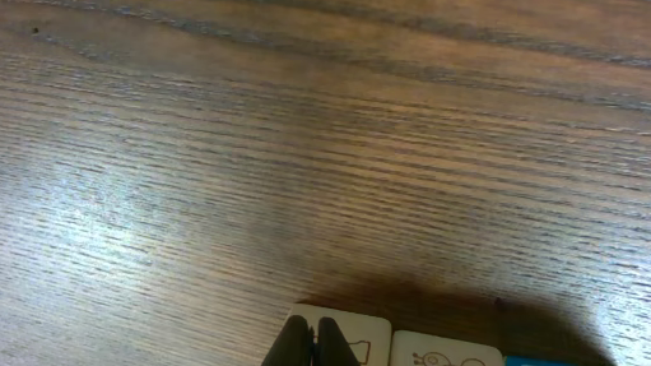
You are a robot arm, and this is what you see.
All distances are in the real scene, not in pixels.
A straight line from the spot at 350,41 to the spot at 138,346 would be 5.1 in long.
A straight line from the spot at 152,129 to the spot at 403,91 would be 2.8 in long.
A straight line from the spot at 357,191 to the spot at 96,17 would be 3.3 in long.
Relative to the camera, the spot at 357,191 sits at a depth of 4.3 in.
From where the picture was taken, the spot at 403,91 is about 3.8 in away.
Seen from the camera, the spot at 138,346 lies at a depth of 5.8 in.
